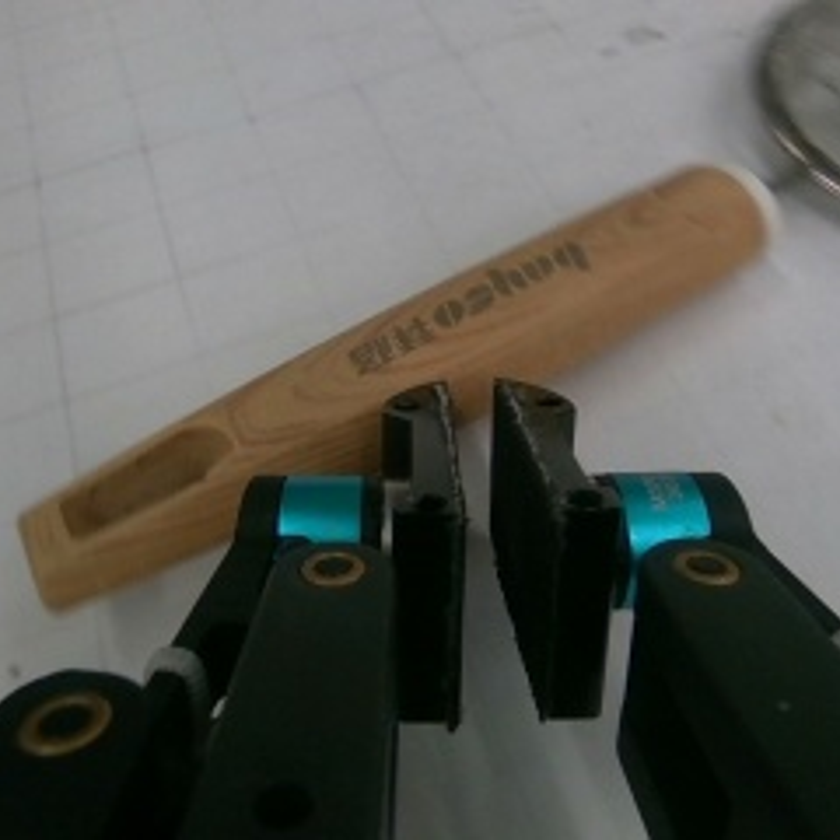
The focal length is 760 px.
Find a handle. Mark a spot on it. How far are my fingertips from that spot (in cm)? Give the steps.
Where the fingertips would meet: at (451, 463), depth ≈ 11.2 cm
Handle: at (544, 306), depth ≈ 11.3 cm
Ahead = object depth - fingertip depth = 11.3 - 11.2 = 0.1 cm
Right of the fingertips ≈ 1.4 cm
Down from the fingertips ≈ -2.3 cm
Total distance = sqrt(ahead^2 + right^2 + down^2) = sqrt(0.1^2 + 1.4^2 + (-2.3)^2) = 2.7 cm
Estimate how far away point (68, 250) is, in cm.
14.8
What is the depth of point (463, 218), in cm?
14.4
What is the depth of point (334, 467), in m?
0.098
